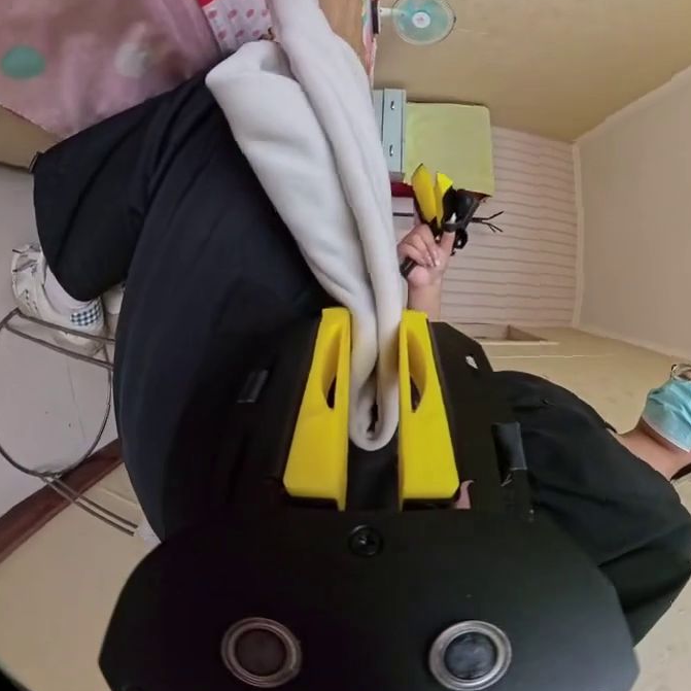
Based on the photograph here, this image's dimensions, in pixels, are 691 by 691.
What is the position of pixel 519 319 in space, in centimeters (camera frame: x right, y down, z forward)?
(200.8, -26.8, 296.9)

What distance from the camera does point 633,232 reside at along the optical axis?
179.0 cm

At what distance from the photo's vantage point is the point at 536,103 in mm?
1829

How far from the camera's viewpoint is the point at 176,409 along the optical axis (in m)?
0.194

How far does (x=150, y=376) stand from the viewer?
0.197 meters

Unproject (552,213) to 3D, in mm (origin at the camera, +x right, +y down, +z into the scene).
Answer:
(2401, -1509, 2601)

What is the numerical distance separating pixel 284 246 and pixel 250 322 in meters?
0.057

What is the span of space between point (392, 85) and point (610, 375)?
304.5 centimetres

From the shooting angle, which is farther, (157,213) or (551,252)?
(551,252)

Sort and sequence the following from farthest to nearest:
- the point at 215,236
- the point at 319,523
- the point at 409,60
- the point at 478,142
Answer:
the point at 478,142 → the point at 409,60 → the point at 215,236 → the point at 319,523

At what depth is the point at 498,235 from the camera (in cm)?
273.5

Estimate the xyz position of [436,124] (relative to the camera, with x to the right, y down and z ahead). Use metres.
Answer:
(0.841, -2.155, 2.220)

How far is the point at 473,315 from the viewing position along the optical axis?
3.007m

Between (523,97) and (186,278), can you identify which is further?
(523,97)

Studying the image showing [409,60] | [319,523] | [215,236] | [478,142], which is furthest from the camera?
[478,142]

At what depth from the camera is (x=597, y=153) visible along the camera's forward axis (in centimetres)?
197.7

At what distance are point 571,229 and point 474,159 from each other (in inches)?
61.71

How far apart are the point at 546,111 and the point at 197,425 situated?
3695 millimetres

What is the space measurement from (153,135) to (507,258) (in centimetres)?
335.4

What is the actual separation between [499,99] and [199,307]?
336.9 cm

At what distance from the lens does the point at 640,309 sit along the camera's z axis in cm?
187.6

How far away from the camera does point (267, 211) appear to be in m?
0.187
